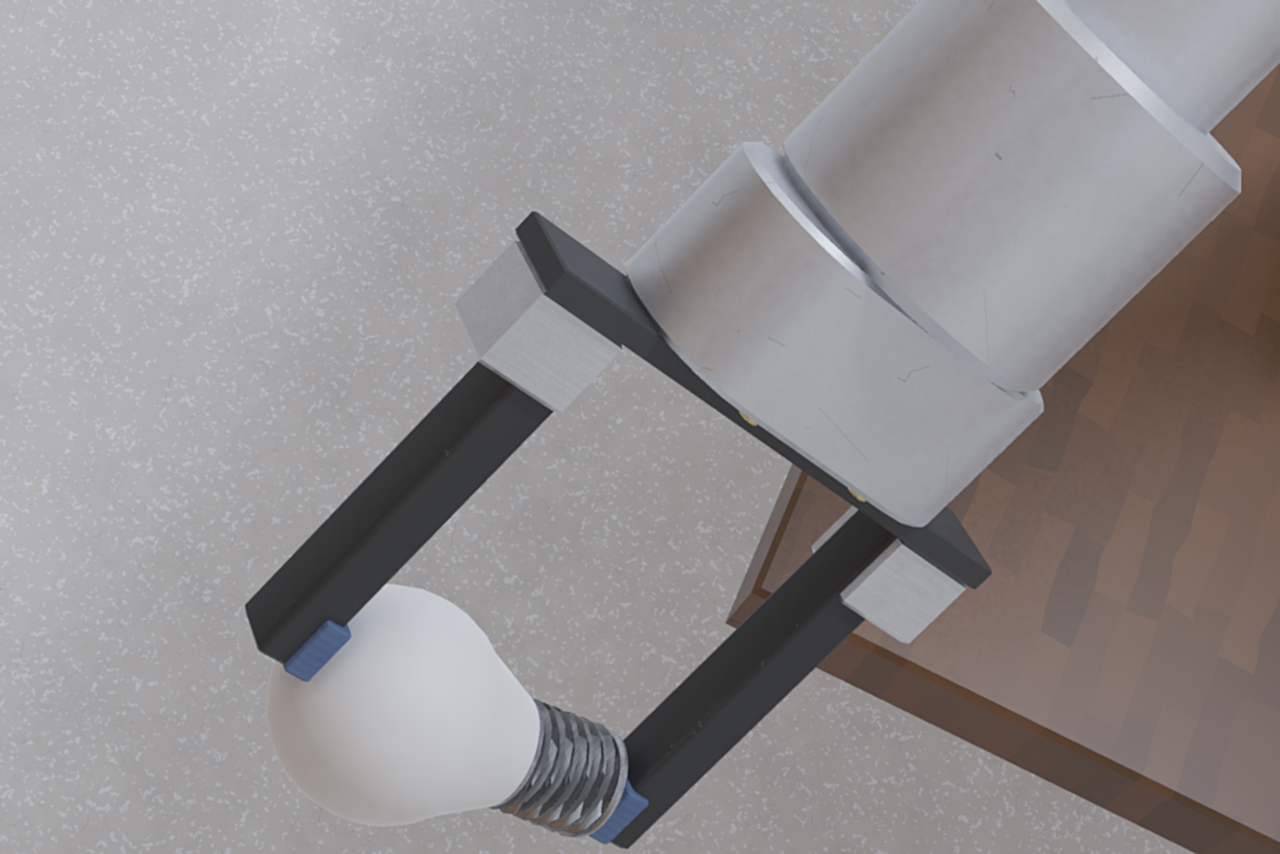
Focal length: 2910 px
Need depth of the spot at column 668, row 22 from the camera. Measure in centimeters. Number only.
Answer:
175.5
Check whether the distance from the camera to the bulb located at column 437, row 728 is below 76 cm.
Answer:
Yes
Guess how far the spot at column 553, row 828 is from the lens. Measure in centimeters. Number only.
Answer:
63.0
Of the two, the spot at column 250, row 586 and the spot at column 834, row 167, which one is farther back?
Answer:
spot at column 250, row 586
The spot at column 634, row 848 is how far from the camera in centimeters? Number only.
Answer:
154.2
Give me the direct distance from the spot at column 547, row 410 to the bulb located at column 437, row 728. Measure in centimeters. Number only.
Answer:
7.0
